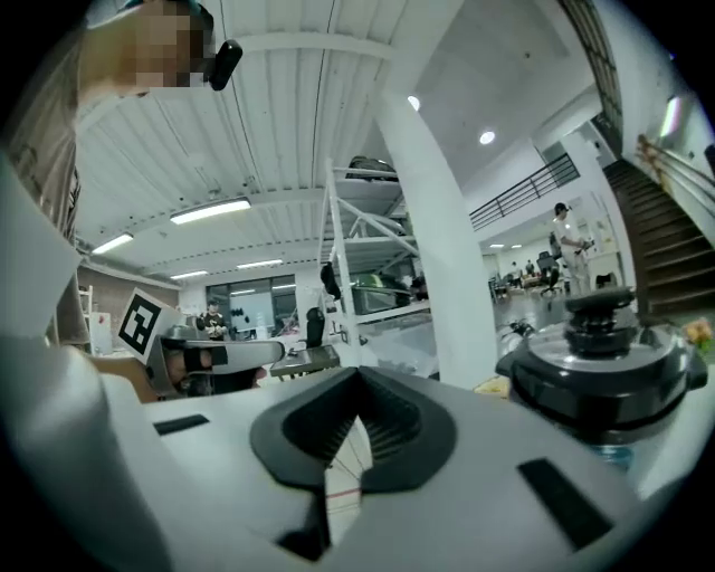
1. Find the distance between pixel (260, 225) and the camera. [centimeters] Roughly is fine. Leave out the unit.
299
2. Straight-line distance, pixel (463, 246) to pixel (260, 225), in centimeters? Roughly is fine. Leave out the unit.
343
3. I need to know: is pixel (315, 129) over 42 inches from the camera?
yes
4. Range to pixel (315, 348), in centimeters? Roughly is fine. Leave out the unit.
195
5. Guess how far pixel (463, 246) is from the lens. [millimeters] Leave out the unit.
766
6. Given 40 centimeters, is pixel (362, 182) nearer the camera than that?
no
